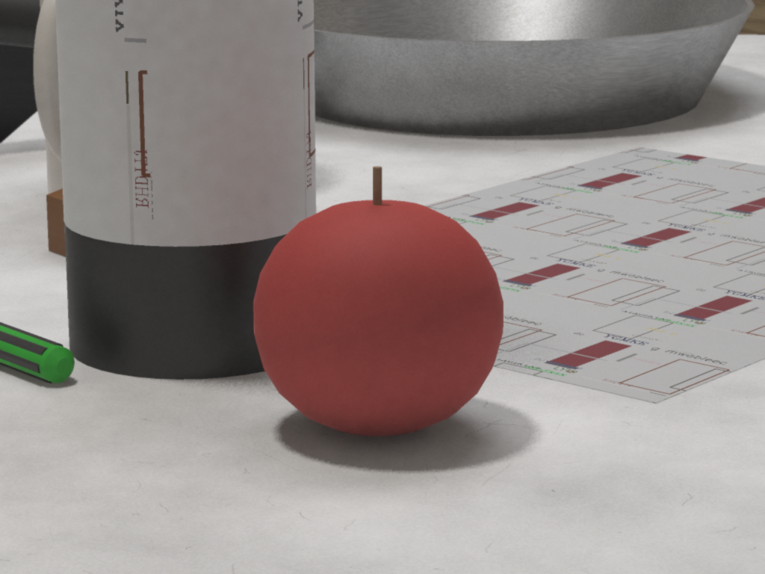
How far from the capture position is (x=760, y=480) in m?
0.628

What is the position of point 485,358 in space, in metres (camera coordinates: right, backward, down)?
(0.027, -0.650, 0.019)

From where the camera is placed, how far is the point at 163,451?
0.652 meters

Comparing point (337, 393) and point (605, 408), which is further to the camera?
point (605, 408)

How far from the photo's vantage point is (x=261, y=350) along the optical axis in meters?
0.655

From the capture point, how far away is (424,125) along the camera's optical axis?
1071 millimetres

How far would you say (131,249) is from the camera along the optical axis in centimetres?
70.9

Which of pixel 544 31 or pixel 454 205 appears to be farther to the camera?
pixel 544 31

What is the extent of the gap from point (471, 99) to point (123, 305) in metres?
0.368

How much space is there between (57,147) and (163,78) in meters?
0.201

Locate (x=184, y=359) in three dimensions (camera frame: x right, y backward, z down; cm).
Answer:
(-5.8, -71.5, 2.1)

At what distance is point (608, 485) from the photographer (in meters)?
0.624

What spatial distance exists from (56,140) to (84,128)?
0.584 feet

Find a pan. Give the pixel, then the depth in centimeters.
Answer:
(501, 70), 104.3 centimeters

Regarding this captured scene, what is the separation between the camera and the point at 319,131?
1.079m

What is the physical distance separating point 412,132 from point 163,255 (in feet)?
1.251

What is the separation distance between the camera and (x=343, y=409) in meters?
0.643

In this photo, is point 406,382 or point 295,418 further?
point 295,418
